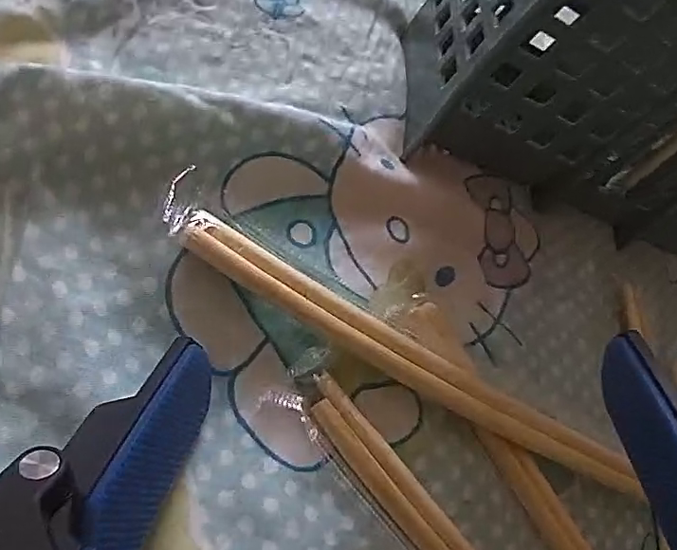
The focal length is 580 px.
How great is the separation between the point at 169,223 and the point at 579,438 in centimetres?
12.3

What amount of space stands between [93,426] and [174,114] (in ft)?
0.249

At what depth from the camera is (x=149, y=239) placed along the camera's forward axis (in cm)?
12.6

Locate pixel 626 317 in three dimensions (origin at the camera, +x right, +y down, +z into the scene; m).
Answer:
(0.105, 0.018, 0.197)

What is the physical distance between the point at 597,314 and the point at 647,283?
0.045m

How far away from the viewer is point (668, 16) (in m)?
0.128

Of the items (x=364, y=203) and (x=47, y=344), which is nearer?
(x=47, y=344)

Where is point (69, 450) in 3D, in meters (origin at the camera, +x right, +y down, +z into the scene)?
(-0.043, 0.029, 0.083)

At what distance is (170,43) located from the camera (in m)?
0.152

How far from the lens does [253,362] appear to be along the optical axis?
0.130m

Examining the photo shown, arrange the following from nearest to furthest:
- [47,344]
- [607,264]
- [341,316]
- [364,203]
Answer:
[47,344] < [341,316] < [364,203] < [607,264]

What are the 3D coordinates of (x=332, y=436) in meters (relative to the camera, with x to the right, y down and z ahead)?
(-0.002, 0.037, 0.130)

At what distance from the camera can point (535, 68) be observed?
0.152 meters

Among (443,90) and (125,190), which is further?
(443,90)

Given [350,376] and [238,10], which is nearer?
[350,376]

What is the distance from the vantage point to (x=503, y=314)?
0.562 ft

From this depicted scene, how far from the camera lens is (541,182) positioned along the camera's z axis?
0.654ft

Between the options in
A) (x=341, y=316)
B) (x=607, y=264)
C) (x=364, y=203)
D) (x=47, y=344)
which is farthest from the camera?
(x=607, y=264)

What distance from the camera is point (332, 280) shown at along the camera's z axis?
14.8 cm

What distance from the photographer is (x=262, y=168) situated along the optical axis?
14.6 centimetres

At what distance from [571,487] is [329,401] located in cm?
8.1

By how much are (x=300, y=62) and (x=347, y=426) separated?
0.109 meters

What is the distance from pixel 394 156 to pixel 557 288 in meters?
0.070
